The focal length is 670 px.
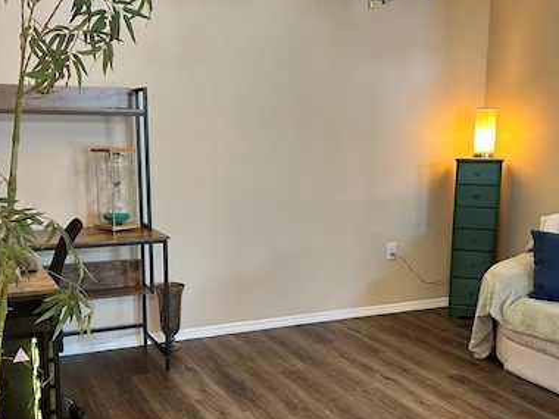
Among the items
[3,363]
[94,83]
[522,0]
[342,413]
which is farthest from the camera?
[522,0]

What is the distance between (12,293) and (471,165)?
3.35 m

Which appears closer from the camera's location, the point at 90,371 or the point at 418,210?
the point at 90,371

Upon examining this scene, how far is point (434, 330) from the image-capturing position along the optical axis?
4.62 m

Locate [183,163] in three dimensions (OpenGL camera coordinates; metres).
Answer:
(-0.60, 0.28, -4.23)

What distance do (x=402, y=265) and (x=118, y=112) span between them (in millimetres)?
2414

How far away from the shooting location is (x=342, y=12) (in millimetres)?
4575

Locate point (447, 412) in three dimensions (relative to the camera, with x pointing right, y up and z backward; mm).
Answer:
(834, -1005, -3247)

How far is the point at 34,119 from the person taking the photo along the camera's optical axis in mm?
3840

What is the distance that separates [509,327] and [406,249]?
1444 mm

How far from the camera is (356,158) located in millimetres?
4740

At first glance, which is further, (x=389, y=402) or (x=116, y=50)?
(x=116, y=50)

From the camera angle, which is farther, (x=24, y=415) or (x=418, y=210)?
(x=418, y=210)

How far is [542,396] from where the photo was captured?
11.3 ft

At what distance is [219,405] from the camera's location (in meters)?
3.33

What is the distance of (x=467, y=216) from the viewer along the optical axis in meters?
4.75

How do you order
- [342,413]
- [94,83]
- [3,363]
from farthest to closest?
[94,83] → [342,413] → [3,363]

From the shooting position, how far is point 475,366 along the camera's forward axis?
388 cm

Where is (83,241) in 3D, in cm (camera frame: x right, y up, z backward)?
(-103, -17, -356)

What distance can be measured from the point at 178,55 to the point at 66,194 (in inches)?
42.2

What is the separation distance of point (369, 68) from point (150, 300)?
7.13 ft

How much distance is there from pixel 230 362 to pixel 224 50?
192 cm

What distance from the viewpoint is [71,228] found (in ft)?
9.95
